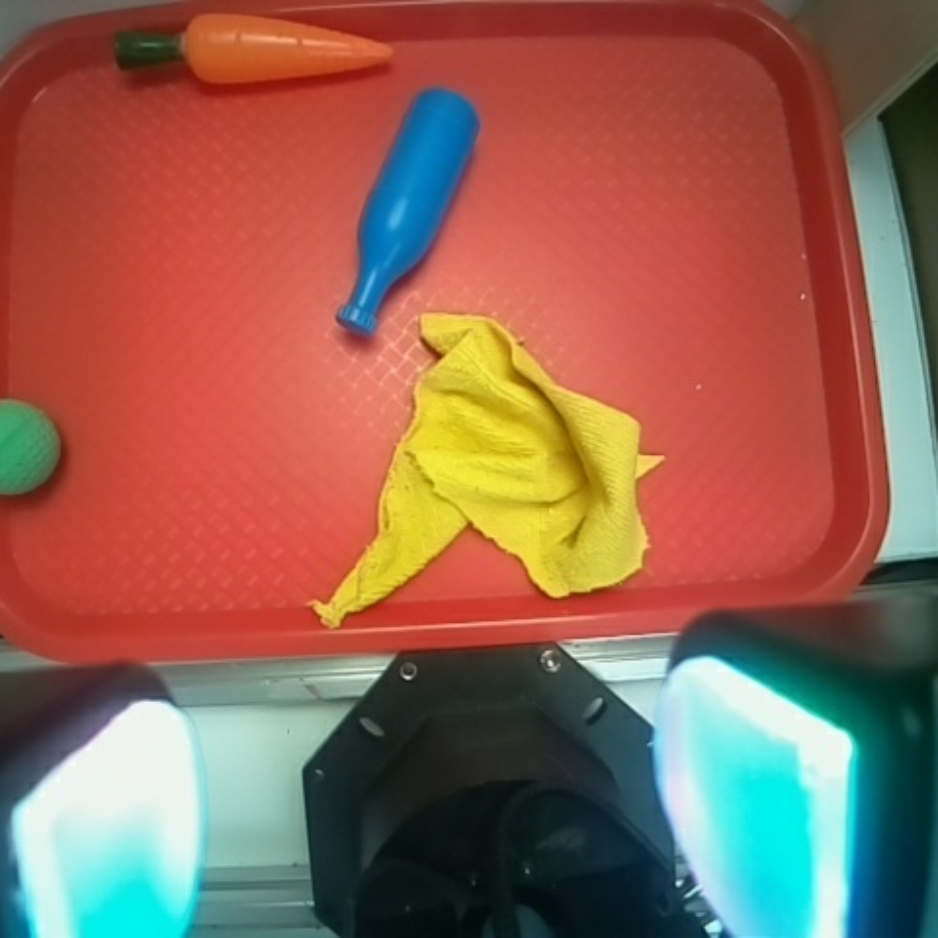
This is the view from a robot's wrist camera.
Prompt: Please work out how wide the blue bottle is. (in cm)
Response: 3.4

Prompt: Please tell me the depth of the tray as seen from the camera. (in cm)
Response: 28.6

